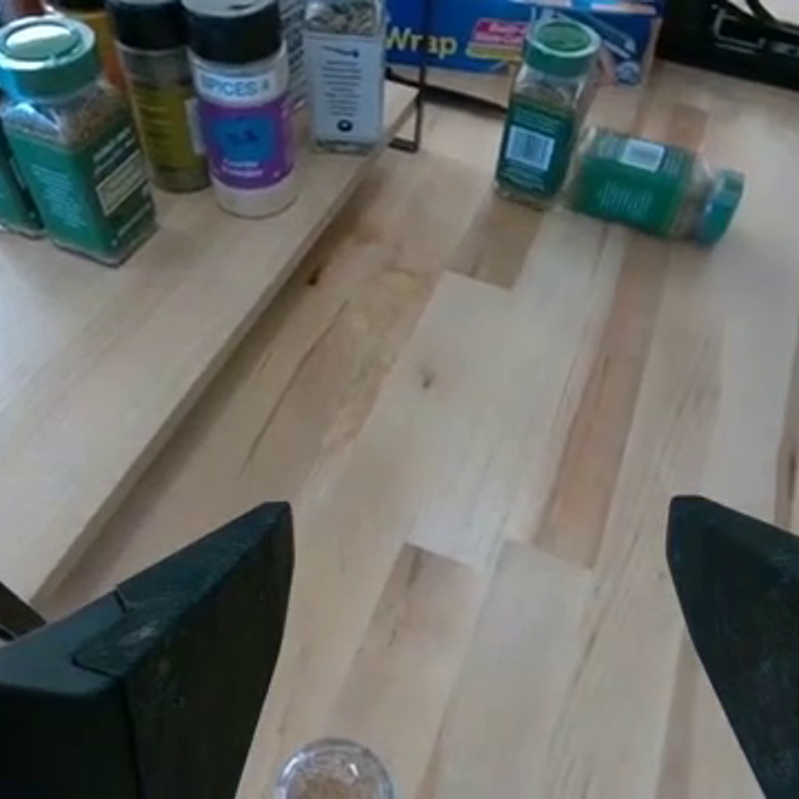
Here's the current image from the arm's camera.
If the green-labelled jar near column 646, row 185 shifted slightly left in the frame, would the horizontal distance between the green-labelled jar and the green lid near column 43, row 58 shrink?
yes
If the image is revealed gradually from the bottom up, which of the black lid near column 240, row 34 or the green-labelled jar appears first?
the green-labelled jar
Facing the camera, which way do I nudge the green lid near column 43, row 58 so it gets nearer the green-labelled jar, my left or right?
left
Rotate this image 180 degrees: would the green-labelled jar then appear higher than the black lid near column 240, row 34?
yes
Comparing closeness to the camera, which of these claims is accurate: the green-labelled jar is nearer or the green lid near column 43, row 58 is nearer?
the green lid is nearer
